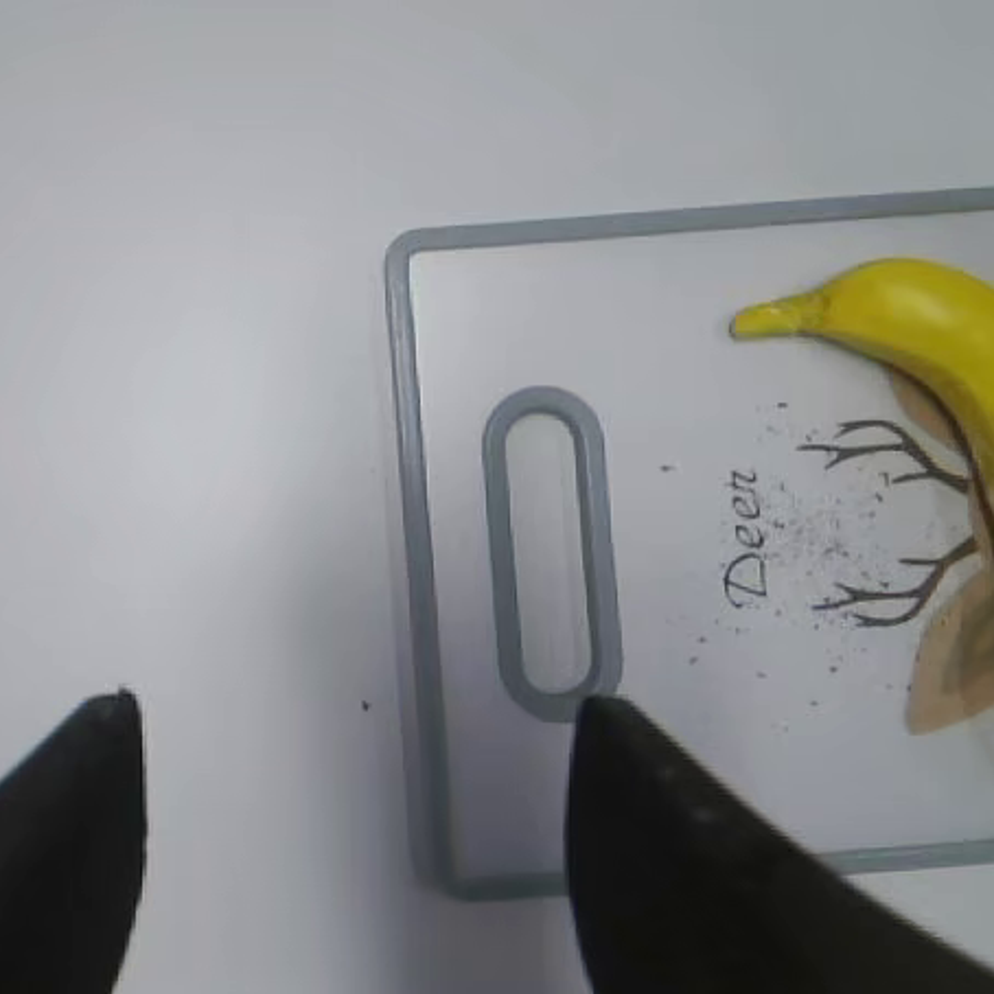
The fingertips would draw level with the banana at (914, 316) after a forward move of 9.0 in.
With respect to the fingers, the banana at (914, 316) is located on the right.
